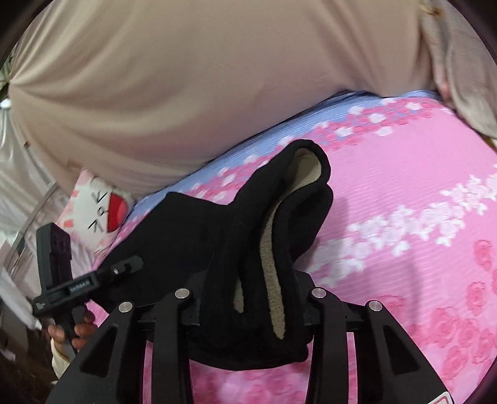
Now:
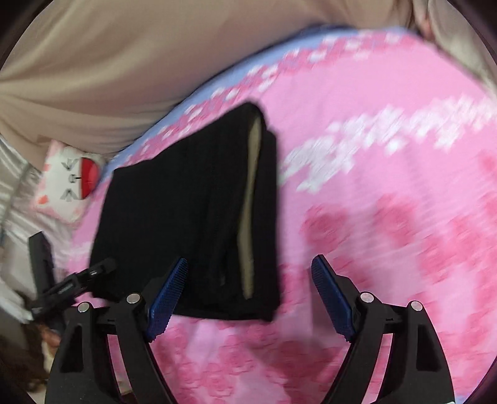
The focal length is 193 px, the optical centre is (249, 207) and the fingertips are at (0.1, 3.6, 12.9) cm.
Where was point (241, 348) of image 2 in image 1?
[263, 393]
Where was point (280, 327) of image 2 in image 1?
[296, 380]
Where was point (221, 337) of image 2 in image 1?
[248, 386]
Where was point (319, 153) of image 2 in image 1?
[340, 251]
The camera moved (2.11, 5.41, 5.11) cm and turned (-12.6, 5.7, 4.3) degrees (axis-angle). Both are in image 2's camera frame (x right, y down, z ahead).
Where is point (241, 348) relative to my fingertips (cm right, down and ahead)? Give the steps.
In image 1: (263, 393)
Lens distortion: too large to triangulate
Estimated depth ≈ 12.8 cm
Right of the camera ≈ -0.6 cm
Down from the camera ≈ 11.6 cm
Offset = (right, down, depth) - fingertips = (-0.6, 11.6, 12.8) - (0.1, 3.6, 12.9) = (-0.7, 8.0, -0.1) cm
If I closed now, would that point be between the fingertips? no
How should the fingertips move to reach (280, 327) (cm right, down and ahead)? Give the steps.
In image 1: (296, 380)
Lens distortion: too large to triangulate
Estimated depth ≈ 12.5 cm
Right of the camera ≈ 2.4 cm
Down from the camera ≈ 9.1 cm
Offset = (right, down, depth) - fingertips = (2.4, 9.1, 12.5) - (0.1, 3.6, 12.9) = (2.3, 5.5, -0.4) cm
If I closed now, would that point be between the fingertips? no
